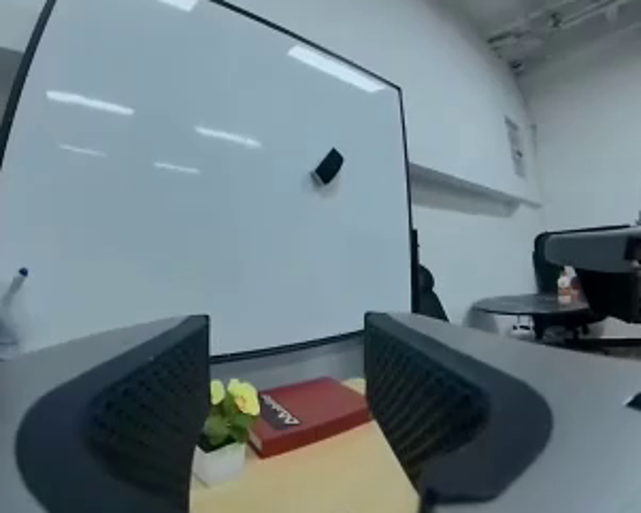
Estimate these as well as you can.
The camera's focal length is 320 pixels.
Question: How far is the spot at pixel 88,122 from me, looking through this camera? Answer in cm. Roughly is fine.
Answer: around 51cm

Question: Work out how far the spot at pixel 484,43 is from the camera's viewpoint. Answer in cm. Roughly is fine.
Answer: around 259cm

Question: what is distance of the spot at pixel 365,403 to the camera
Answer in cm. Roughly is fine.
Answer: around 66cm

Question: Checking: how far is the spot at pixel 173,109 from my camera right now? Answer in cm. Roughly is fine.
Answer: around 62cm

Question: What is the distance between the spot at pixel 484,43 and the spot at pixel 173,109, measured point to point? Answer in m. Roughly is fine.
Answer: around 3.34m

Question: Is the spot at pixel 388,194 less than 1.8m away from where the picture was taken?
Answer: yep

